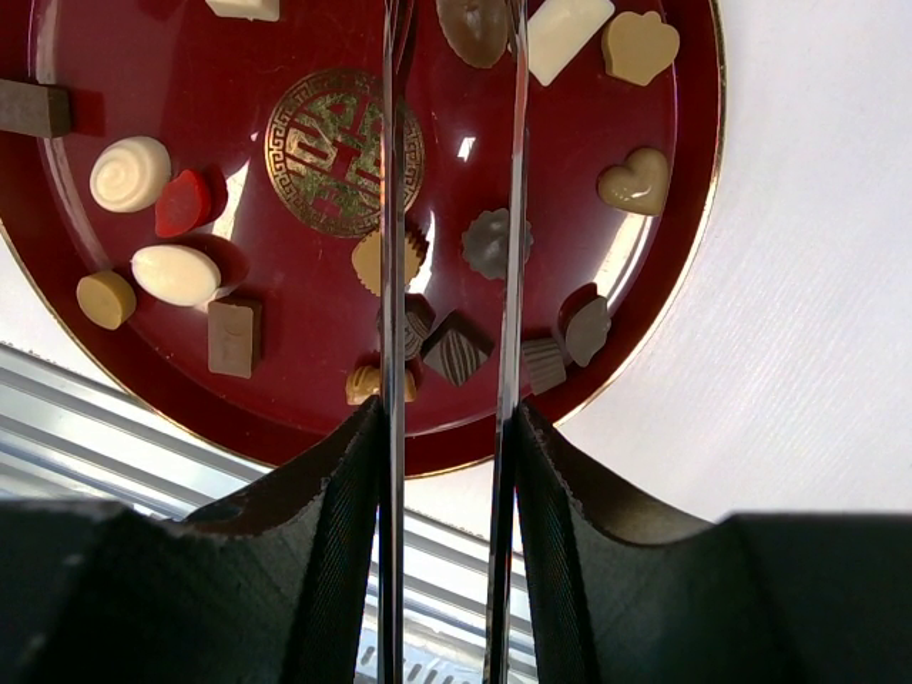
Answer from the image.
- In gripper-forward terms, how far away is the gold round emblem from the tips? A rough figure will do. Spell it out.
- Fourteen centimetres.
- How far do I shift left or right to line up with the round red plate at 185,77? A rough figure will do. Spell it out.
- Eleven centimetres to the left.
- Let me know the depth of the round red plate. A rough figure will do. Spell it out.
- Twenty-three centimetres.
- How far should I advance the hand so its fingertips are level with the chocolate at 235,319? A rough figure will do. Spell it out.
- Nine centimetres.
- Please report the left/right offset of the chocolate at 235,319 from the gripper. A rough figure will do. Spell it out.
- Ten centimetres to the left.
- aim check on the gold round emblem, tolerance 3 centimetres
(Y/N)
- N.
